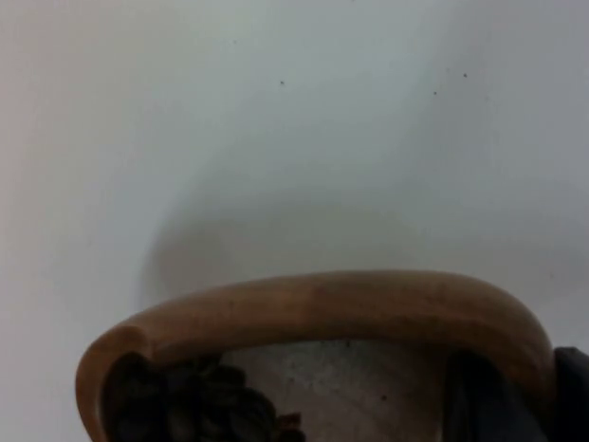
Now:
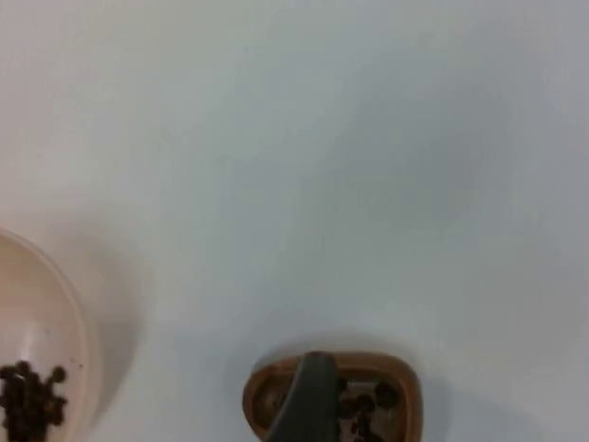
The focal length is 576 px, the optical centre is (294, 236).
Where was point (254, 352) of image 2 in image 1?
[158, 235]
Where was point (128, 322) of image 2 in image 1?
out of view
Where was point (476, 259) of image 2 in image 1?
out of view
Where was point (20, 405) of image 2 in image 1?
out of view
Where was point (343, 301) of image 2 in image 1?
[353, 120]
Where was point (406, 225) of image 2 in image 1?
out of view
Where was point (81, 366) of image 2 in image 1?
out of view
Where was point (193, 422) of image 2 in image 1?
[42, 375]
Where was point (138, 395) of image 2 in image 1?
out of view
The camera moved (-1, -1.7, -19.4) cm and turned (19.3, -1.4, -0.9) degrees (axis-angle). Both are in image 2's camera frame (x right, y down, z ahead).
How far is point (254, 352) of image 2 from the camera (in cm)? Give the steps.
In image 1: (158, 235)
Lens distortion: small
Corrected for the turn = (158, 235) rotated by (-19.3, 1.4, 0.9) degrees = (164, 434)
Parallax in x = 164 - 254 = -90 px
Pixels from centre = 164 - 294 = -130 px
Depth = (focal length * move right - pixels from centre * move ahead) / parallax = (576 * (-1) - (-130) * (-19.4)) / (-90) = (-576 - 2522) / (-90) = -3098 / (-90) = 34.4 cm
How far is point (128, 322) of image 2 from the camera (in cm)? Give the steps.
In image 1: out of view, so can't triangulate
Depth ≈ 36.0 cm
